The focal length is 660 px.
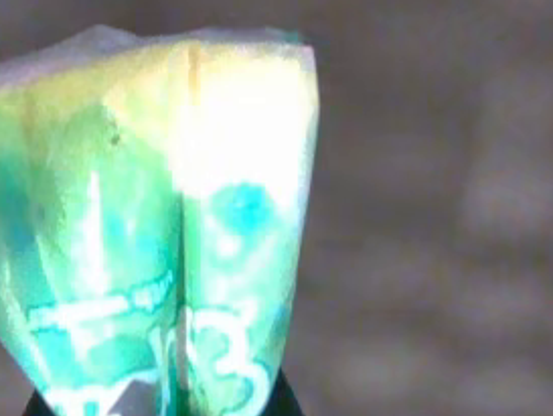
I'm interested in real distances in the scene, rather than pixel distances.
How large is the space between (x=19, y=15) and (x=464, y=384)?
17.0 centimetres

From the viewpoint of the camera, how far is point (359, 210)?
0.19m

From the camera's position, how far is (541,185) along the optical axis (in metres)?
0.21

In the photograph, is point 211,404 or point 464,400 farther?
point 464,400

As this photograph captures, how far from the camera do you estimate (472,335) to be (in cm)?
21.4

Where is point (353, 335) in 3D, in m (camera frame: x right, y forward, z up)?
(0.021, 0.201, -0.037)

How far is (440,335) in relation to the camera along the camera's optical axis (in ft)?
0.69

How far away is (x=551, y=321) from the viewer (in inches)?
8.75

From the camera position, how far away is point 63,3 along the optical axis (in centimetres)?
15.1

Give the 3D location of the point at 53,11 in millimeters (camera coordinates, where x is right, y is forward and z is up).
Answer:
(-54, 151, 48)

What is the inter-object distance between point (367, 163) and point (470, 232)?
0.04 meters

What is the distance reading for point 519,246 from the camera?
21.1 centimetres

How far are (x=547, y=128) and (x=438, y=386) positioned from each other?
83 millimetres

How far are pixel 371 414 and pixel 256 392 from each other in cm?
14.0

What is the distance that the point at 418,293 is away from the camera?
0.668ft

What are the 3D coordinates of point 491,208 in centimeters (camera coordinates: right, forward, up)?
(6.1, 20.4, 0.1)

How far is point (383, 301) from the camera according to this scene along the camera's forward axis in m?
0.20

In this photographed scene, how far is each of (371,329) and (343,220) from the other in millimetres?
35

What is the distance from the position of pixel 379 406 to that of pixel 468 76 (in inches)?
3.96

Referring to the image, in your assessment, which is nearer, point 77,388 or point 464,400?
point 77,388
